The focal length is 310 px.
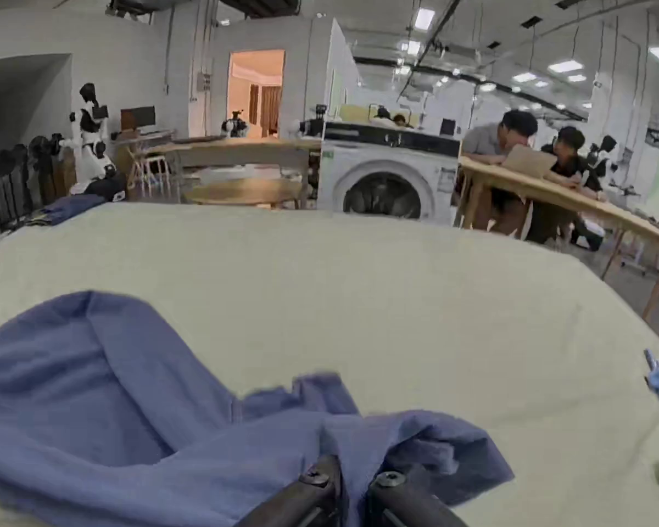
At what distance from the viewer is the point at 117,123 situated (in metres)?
4.219

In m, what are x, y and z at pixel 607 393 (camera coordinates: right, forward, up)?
(0.386, 0.288, -0.160)

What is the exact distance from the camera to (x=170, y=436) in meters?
0.181

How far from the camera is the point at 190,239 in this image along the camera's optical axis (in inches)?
26.16

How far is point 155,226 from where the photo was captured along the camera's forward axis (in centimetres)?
74.7

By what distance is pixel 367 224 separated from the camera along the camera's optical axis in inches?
33.31

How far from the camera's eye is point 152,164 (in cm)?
378.3

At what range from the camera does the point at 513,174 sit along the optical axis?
1342mm

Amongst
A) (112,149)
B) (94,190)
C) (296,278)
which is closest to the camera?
(296,278)

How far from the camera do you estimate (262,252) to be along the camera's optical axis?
0.607m

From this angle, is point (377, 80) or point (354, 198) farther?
point (377, 80)

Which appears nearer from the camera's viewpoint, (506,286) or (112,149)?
(506,286)

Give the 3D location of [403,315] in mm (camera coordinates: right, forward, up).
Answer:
(105, 428, -73)

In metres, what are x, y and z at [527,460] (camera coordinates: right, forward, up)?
(0.189, 0.213, -0.179)

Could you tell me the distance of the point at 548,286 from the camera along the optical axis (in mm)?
587

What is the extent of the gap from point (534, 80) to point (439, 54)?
2.333 meters

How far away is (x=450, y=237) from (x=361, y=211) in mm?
657

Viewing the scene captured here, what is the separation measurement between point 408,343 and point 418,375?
58 millimetres

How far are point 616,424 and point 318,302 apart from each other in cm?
44.7

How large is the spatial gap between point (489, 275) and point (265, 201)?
1.224m

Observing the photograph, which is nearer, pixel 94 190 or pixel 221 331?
pixel 221 331

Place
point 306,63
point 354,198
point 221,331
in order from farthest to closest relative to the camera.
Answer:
point 306,63, point 354,198, point 221,331

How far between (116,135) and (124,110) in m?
0.440
